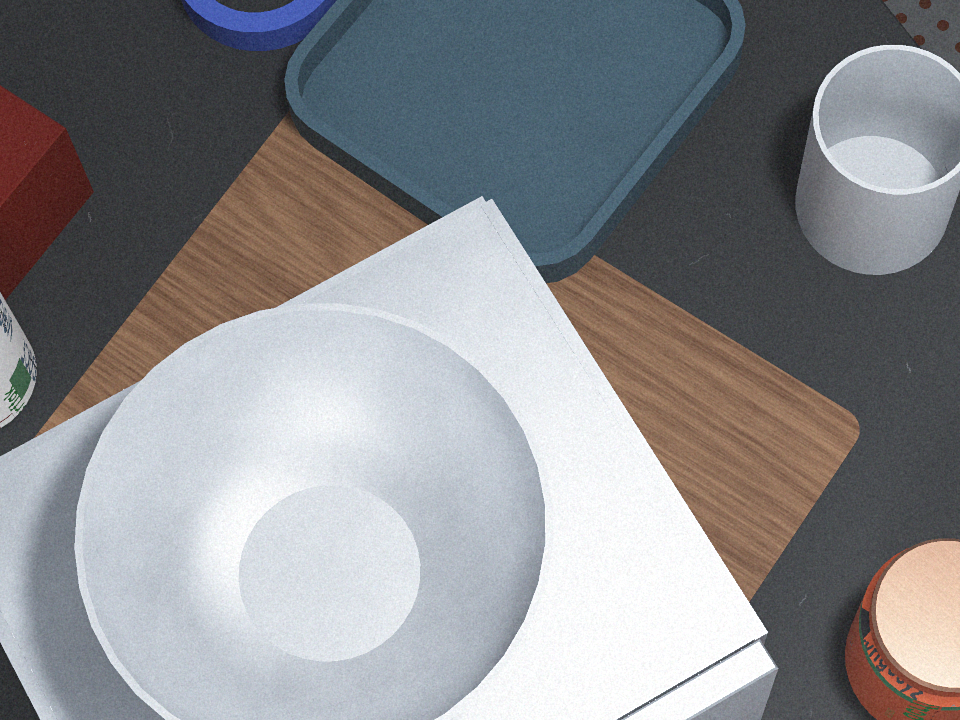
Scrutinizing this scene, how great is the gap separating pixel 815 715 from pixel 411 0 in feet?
1.61

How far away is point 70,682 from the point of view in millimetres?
1006

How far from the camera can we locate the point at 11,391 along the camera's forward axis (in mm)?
1377

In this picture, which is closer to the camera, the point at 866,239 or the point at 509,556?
the point at 509,556

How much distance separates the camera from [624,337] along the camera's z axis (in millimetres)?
1413

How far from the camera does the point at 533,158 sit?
4.759ft

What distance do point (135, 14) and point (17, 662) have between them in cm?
59.1

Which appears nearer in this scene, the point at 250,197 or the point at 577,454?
the point at 577,454

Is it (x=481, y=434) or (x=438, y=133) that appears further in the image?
(x=438, y=133)

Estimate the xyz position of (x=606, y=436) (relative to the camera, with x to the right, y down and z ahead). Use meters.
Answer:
(0.053, 0.032, 1.035)

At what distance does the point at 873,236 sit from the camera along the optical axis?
137.1 cm

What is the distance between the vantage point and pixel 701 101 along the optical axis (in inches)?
56.48

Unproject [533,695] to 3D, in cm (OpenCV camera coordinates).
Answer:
(2.2, 13.5, 99.8)

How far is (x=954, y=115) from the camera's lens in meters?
1.37

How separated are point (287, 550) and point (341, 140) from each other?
0.46m

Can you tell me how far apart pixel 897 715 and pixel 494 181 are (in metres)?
0.39

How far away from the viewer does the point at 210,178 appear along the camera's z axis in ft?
4.78
